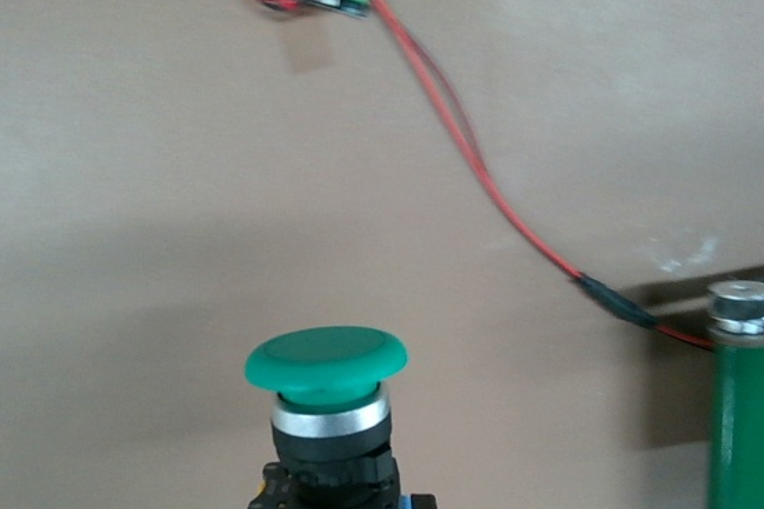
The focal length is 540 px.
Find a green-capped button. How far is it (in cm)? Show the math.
Pixel: (316, 367)
Edge pixels: (245, 372), (405, 361)
Span in pixels = √((405 − 245)² + (372 − 361)²) = 160 px
True span ≈ 3.9 cm
Depth = focal length × true span ÷ span in pixels = 540 × 3.9 ÷ 160 = 13.2 cm
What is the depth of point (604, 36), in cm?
28.2
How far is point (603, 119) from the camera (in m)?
0.294
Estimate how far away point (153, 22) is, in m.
0.272
